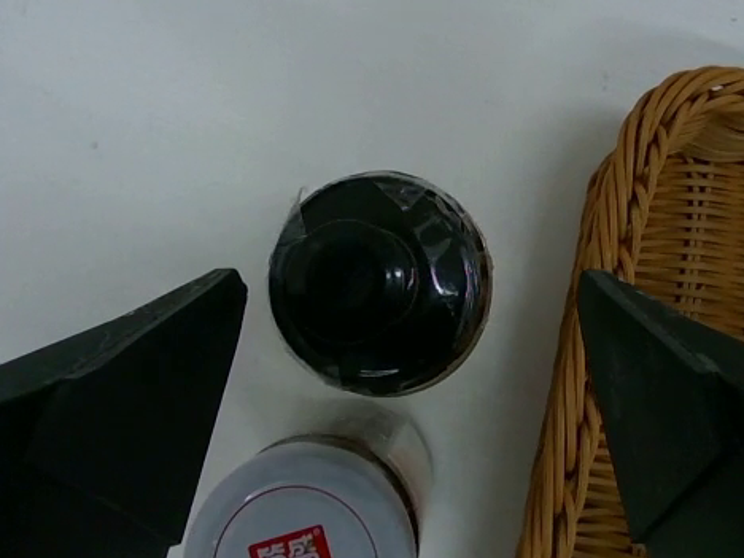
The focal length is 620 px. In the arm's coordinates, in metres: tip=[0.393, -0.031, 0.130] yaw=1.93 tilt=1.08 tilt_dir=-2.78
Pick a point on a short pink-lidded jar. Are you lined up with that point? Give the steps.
Short pink-lidded jar: at (299, 542)
Spot straight below the gripper: (407, 284)
Error right in the image ~ -0.030 m
Error up in the image ~ -0.066 m
Image right, in the arm's axes = (cos(yaw), sin(yaw)) = (cos(1.93), sin(1.93)) = (-0.352, 0.936)
Image up, in the arm's axes = (-sin(yaw), cos(yaw)) = (-0.936, -0.352)
Move = error right * image right + error up * image up = -0.030 * (-0.352, 0.936) + (-0.066) * (-0.936, -0.352) = (0.072, -0.005) m
Target = tip + move = (0.393, -0.031) + (0.072, -0.005) = (0.465, -0.036) m
Length of the move = sqrt(0.072**2 + (-0.005)**2) = 0.072 m
Lined up (within 0.02 m)? 0.072 >= 0.02, so no
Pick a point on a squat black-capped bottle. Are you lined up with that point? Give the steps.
Squat black-capped bottle: at (379, 283)
Spot straight below the gripper: (407, 284)
Error right in the image ~ -0.005 m
Error up in the image ~ -0.002 m
Image right, in the arm's axes = (cos(yaw), sin(yaw)) = (cos(1.93), sin(1.93)) = (-0.352, 0.936)
Image up, in the arm's axes = (-sin(yaw), cos(yaw)) = (-0.936, -0.352)
Move = error right * image right + error up * image up = -0.005 * (-0.352, 0.936) + (-0.002) * (-0.936, -0.352) = (0.004, -0.004) m
Target = tip + move = (0.393, -0.031) + (0.004, -0.004) = (0.397, -0.035) m
Length of the move = sqrt(0.004**2 + (-0.004)**2) = 0.006 m
Lined up (within 0.02 m)? 0.006 < 0.02, so yes
